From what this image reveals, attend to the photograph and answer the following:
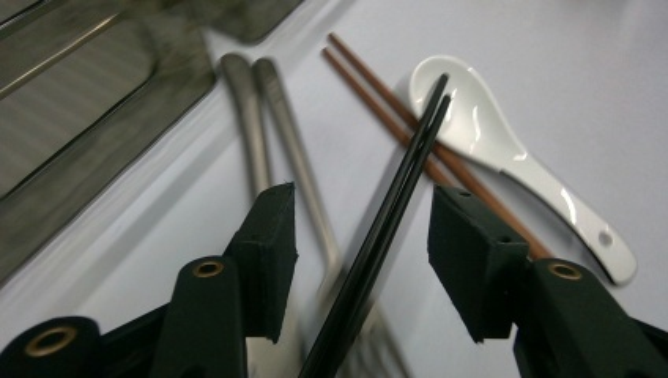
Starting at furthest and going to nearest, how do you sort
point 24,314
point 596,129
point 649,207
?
point 596,129 → point 649,207 → point 24,314

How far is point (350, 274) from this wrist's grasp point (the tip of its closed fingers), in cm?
4.2

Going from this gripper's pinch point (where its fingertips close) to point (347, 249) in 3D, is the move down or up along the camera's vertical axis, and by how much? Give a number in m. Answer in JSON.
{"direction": "down", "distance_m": 0.020}

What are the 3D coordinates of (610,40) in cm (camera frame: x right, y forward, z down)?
(18.6, 22.8, -10.0)

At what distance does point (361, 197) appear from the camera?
16.4 cm

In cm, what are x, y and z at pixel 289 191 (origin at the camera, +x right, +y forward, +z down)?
(-1.3, 9.6, 0.1)

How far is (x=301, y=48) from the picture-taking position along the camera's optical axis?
0.211 m

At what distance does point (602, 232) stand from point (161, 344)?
177 millimetres

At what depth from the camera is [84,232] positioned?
0.150 metres

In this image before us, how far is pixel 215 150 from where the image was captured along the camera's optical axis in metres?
0.173

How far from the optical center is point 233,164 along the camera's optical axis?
0.170 m

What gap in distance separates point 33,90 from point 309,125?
112 mm

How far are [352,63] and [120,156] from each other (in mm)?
133

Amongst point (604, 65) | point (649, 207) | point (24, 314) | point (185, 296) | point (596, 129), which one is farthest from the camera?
point (604, 65)

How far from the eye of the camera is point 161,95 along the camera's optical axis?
0.524 ft

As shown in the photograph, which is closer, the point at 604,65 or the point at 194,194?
the point at 194,194

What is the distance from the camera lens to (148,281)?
14.2 centimetres

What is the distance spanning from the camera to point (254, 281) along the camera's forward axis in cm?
7.2

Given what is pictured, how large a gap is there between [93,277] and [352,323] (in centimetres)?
10.8

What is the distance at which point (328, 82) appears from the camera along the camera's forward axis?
0.651ft

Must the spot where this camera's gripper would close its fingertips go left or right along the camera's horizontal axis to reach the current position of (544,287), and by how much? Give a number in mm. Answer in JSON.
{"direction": "right", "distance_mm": 28}

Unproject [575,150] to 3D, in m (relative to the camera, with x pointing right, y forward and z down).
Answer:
(0.131, 0.183, -0.021)

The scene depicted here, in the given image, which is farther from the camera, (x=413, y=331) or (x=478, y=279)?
(x=413, y=331)

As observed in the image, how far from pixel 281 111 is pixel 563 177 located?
151 millimetres

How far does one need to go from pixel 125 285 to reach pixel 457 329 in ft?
0.451

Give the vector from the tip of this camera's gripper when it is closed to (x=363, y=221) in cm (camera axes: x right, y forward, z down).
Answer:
(0.4, 4.5, 0.8)

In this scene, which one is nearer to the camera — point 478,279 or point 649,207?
point 478,279
